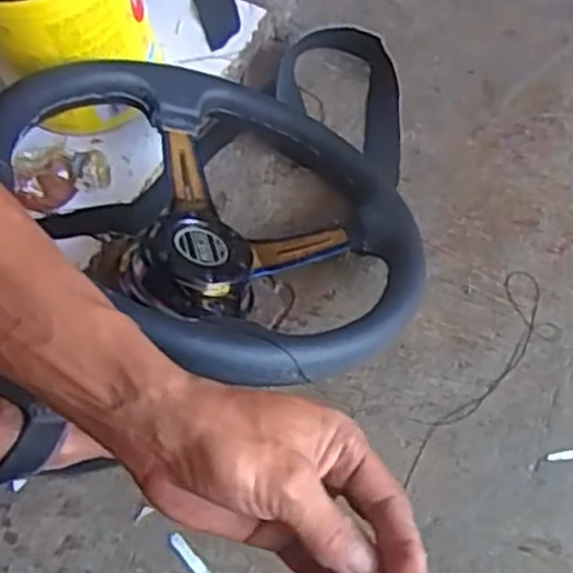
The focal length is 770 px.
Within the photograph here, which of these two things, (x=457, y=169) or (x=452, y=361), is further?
(x=457, y=169)

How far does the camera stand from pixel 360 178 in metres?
0.69

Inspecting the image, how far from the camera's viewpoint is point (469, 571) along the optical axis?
1.812ft

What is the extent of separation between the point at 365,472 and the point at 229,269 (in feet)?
1.00

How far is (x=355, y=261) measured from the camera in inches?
26.94

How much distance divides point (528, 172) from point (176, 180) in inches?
12.48

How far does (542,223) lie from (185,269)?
318 mm

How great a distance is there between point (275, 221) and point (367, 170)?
95 mm

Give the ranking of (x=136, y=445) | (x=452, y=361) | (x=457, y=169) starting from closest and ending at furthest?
1. (x=136, y=445)
2. (x=452, y=361)
3. (x=457, y=169)

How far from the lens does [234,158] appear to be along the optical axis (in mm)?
756

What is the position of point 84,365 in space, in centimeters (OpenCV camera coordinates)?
(-9.1, 3.7, 36.2)

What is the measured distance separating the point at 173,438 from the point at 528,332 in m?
0.39

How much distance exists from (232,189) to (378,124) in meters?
0.15

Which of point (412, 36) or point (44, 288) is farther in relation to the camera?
point (412, 36)

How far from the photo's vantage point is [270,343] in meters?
0.49

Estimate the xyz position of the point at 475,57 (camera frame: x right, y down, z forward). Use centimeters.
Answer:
(18.6, -22.2, 76.6)

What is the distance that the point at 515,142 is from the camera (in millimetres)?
721

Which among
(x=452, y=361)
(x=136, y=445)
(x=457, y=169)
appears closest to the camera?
(x=136, y=445)

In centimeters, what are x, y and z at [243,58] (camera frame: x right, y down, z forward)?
(-3.9, -22.0, 79.5)

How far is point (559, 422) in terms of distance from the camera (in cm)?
59.5

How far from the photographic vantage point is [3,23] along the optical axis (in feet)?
2.12

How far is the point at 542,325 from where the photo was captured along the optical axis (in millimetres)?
636

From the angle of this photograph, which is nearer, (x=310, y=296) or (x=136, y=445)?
(x=136, y=445)
